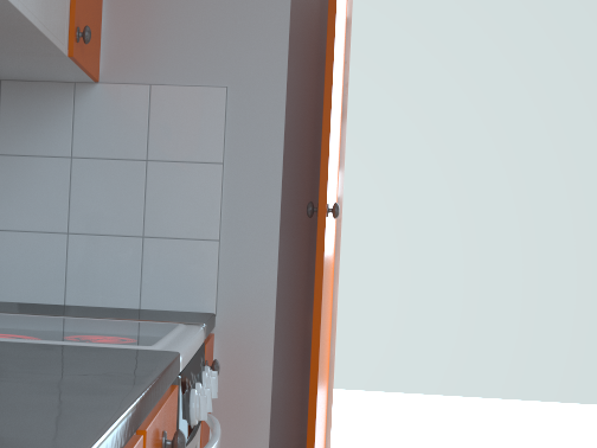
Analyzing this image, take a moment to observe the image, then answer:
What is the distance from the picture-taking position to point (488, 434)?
43.2 ft

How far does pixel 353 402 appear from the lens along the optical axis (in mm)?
15227

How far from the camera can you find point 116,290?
2.53 metres

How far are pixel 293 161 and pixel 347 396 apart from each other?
499 inches

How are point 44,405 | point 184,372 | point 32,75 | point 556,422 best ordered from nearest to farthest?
point 44,405 < point 184,372 < point 32,75 < point 556,422

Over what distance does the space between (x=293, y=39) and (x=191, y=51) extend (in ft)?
3.20

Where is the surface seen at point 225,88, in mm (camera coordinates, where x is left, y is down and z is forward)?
(177, -328, 2551)

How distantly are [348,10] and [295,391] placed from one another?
1.25 meters

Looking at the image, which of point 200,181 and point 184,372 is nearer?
point 184,372

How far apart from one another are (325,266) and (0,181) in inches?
32.7

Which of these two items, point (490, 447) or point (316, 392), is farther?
point (490, 447)

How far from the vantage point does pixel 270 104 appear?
8.39 feet

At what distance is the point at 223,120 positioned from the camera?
2.55 metres

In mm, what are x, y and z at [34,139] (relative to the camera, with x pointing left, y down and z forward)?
(647, -210, 2535)

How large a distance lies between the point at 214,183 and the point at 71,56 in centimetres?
51

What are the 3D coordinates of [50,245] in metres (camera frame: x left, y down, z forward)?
(0.61, 0.05, 2.53)

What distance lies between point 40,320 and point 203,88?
0.80 m

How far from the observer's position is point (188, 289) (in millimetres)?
2536

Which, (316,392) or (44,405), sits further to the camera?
(316,392)

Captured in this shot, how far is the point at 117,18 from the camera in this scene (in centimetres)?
255

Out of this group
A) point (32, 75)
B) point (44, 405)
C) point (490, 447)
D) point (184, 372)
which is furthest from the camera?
point (490, 447)

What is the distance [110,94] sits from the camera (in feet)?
8.34

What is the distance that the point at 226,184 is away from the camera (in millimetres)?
2551
